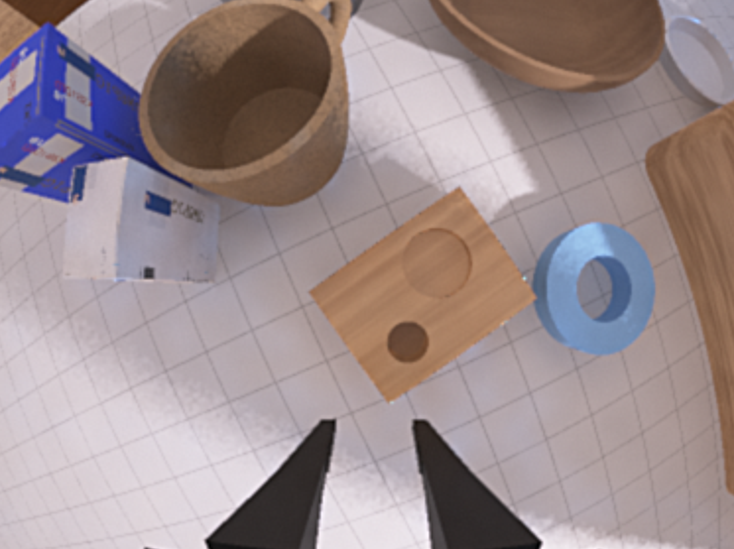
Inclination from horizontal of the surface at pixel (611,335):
0 degrees
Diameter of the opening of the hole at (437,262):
3.0 centimetres
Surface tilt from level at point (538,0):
0 degrees
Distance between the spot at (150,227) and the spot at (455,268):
12.5 centimetres
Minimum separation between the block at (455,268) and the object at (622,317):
0.6 centimetres
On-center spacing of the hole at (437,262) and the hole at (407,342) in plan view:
3.6 centimetres
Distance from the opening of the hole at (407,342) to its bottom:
2.0 centimetres
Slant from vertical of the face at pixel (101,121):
0 degrees
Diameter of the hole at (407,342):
1.8 centimetres
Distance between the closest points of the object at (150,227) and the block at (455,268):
5.3 centimetres
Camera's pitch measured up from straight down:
4 degrees
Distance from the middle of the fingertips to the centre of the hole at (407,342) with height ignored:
3.2 centimetres
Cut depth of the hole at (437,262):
0.6 centimetres
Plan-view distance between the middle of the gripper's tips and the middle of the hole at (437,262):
6.8 centimetres
